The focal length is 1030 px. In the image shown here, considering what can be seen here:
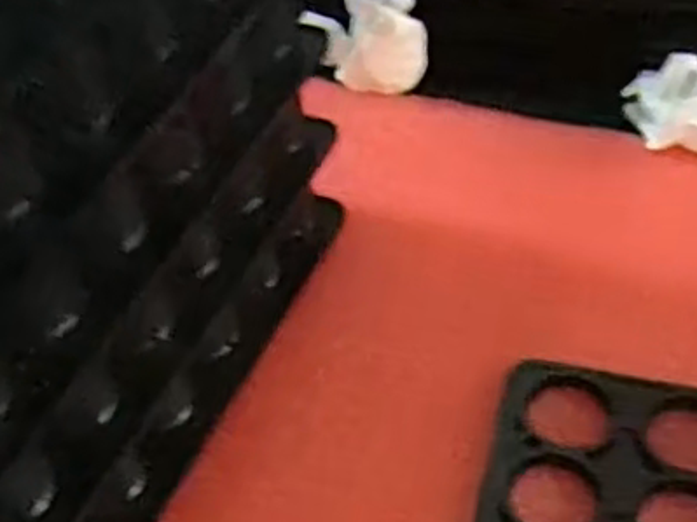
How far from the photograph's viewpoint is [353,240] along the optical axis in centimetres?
34.0

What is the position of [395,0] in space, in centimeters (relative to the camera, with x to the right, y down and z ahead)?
(1.7, -9.6, 38.3)

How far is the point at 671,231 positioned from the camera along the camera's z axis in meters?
0.338

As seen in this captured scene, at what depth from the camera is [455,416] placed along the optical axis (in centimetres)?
28.9

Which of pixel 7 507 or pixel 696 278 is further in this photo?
pixel 696 278

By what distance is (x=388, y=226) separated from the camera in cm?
34.4

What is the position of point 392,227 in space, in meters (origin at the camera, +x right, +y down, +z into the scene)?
(0.014, -0.011, 0.344)

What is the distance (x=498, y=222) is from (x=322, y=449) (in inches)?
4.17

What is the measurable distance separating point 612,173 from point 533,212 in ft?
0.112

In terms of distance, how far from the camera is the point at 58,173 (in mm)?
222

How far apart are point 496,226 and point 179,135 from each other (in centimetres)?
12.8

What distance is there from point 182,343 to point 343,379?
5.0cm

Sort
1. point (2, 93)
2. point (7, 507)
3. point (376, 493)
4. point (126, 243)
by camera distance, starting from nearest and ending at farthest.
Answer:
point (2, 93)
point (7, 507)
point (126, 243)
point (376, 493)

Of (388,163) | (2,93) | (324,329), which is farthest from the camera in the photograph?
(388,163)

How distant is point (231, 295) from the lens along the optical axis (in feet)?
0.981

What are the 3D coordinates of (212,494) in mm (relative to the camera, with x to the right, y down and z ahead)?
(-37, 63, 277)

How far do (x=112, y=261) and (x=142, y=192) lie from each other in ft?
0.061

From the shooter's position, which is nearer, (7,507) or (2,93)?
(2,93)

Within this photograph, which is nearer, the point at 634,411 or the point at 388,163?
the point at 634,411

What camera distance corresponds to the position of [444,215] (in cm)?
34.8

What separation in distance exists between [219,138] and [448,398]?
0.317 feet

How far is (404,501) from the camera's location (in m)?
0.272

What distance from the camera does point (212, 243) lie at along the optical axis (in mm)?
281
